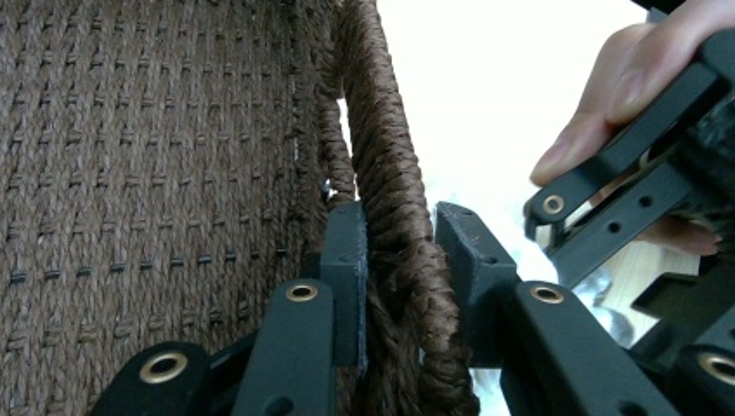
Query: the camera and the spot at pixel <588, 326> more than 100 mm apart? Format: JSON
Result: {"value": false}
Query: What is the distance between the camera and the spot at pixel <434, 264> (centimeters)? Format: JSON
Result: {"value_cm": 8.0}
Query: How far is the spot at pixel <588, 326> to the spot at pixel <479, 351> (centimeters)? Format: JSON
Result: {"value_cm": 2.4}
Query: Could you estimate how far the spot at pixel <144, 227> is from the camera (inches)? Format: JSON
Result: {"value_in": 7.2}
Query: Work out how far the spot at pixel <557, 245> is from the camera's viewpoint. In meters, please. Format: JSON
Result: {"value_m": 0.111}
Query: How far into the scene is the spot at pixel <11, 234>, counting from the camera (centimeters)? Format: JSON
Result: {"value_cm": 16.9}
